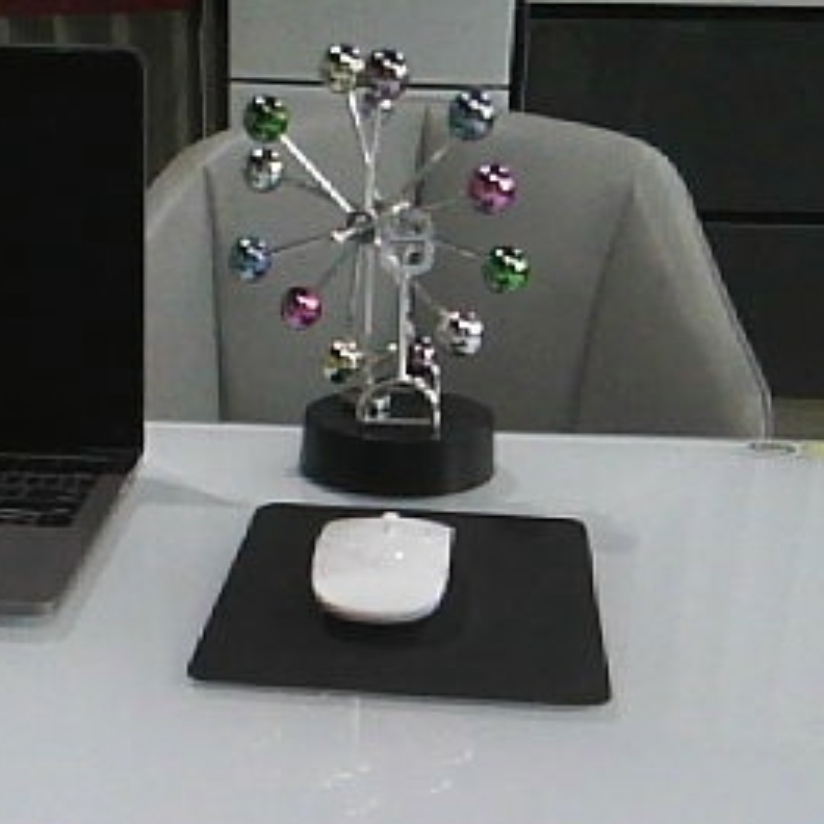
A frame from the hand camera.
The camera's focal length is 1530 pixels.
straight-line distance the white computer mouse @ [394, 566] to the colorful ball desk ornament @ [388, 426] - 18 cm
